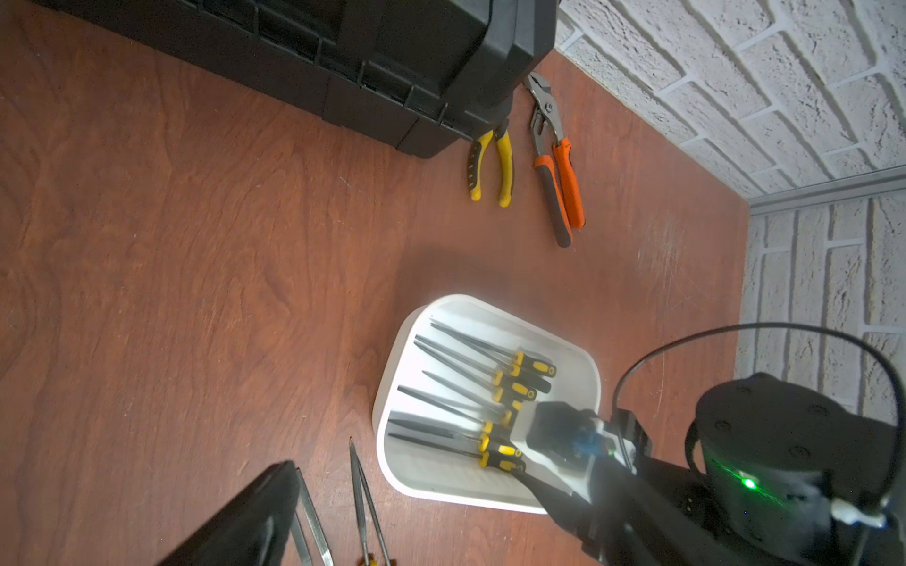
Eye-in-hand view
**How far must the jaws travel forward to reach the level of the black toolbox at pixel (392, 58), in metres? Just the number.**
0.178

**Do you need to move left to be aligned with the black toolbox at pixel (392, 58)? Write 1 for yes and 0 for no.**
1

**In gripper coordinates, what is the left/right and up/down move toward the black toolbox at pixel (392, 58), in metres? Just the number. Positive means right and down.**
(-0.033, -0.120)

